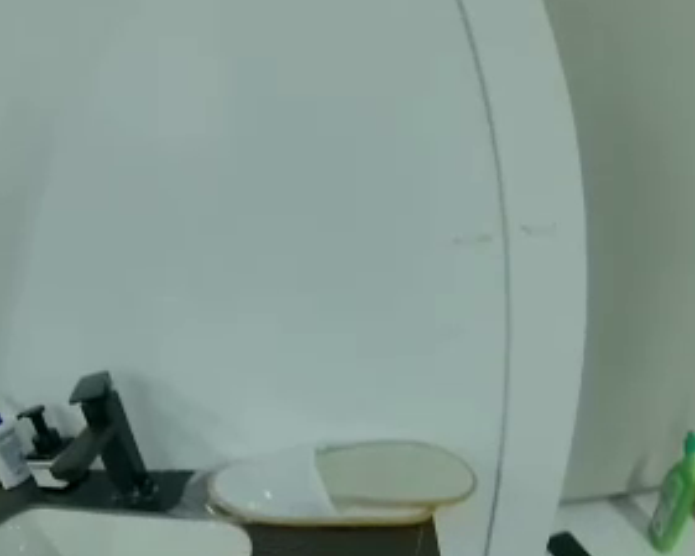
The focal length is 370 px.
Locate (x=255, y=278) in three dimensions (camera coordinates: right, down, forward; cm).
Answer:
(-10.2, -0.2, 42.0)

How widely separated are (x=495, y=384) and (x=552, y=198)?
0.211 meters

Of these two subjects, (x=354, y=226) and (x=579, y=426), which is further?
(x=579, y=426)

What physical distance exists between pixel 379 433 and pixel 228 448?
8.09 inches

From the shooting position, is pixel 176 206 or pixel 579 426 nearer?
pixel 176 206

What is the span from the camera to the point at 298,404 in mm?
440

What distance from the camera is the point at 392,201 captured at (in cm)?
40.8

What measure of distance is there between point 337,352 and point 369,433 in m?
0.114

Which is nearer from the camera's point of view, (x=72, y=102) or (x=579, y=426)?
(x=72, y=102)

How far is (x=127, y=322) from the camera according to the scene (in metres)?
0.428

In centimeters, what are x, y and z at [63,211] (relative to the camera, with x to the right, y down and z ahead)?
(-36.2, -10.9, 40.8)

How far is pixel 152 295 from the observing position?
42.3 centimetres

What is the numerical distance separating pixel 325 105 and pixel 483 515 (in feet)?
1.769

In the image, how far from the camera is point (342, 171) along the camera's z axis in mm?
405

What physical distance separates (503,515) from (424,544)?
0.707ft

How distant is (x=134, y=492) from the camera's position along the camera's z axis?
1.281ft

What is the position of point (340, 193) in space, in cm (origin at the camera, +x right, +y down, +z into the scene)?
(-0.6, -8.9, 40.7)

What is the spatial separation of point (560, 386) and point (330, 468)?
0.290 meters

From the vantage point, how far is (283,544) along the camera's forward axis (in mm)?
311

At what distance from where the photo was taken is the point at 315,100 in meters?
0.395

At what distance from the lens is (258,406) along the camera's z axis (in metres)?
0.442
